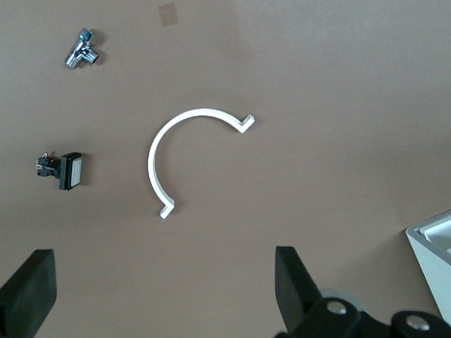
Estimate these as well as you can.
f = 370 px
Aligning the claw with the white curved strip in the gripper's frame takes 80 mm to the right and 14 mm up.
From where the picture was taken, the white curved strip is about 533 mm away.
